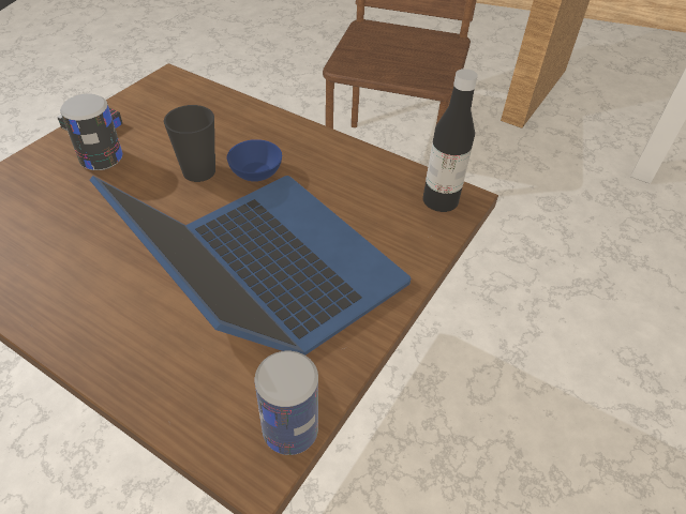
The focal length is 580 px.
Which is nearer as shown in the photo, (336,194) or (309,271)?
(309,271)

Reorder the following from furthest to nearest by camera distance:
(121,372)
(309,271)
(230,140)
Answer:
1. (230,140)
2. (309,271)
3. (121,372)

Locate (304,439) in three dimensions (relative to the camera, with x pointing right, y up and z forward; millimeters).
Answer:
(-42, -204, 646)

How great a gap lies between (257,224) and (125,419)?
34.9 cm

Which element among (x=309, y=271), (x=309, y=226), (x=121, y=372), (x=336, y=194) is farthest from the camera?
(x=336, y=194)

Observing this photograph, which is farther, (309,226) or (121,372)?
(309,226)

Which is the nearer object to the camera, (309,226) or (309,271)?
(309,271)

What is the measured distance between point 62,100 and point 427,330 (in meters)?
1.917

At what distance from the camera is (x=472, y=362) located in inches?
66.55

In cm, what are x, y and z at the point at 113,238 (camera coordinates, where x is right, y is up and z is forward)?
(-35.5, 2.9, 89.0)

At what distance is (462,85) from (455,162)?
121mm

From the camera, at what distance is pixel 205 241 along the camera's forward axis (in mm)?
876

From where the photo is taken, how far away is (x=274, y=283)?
82.3 cm

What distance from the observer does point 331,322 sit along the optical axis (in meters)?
0.781

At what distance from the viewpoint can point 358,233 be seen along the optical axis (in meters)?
0.897

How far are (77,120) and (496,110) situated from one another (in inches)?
80.42

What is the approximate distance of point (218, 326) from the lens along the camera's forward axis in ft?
1.932

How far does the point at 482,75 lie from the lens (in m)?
2.785

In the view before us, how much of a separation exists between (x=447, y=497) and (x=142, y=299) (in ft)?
3.190

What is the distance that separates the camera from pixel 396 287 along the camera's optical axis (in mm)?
826

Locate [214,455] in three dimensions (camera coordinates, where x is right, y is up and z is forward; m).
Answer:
(-0.147, -0.228, 0.663)

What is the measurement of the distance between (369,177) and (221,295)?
416mm

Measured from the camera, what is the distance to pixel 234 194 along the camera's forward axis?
96.8 cm
